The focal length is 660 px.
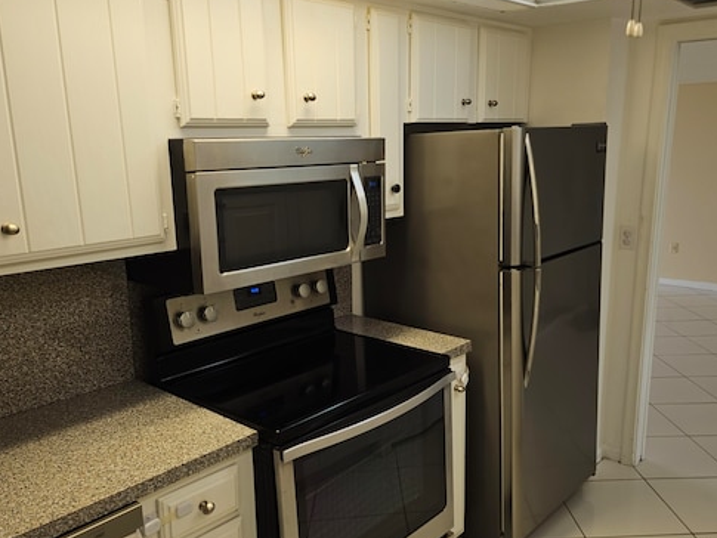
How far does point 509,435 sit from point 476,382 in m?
0.23

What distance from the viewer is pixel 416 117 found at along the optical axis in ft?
8.08

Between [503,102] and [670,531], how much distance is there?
6.42 ft

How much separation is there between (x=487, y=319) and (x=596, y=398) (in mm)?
877

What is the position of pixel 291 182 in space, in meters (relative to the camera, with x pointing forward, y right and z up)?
(1.92, -0.19, 0.25)

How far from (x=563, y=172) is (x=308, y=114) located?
3.33 feet

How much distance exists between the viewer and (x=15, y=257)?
4.85ft

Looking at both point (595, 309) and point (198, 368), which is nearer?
point (198, 368)

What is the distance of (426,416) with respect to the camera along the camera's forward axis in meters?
2.18

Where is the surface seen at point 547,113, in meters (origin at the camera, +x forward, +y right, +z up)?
(3.07, 0.87, 0.72)

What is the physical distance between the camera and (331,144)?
205 centimetres

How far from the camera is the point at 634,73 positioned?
3.01 metres

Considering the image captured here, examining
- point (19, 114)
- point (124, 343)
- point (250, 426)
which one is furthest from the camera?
point (124, 343)

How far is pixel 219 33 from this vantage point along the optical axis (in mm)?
1795

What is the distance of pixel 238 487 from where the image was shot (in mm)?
1650

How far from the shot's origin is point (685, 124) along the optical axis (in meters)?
6.81

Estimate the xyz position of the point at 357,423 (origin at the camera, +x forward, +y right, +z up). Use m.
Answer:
(1.87, 0.00, -0.44)

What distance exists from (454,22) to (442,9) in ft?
0.25

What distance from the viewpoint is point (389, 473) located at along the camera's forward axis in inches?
81.0

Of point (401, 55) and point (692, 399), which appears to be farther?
point (692, 399)

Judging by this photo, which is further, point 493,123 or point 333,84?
point 493,123

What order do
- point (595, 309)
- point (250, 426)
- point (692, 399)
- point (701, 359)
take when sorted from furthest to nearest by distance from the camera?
point (701, 359)
point (692, 399)
point (595, 309)
point (250, 426)

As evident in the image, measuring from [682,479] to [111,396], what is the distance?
2.65m
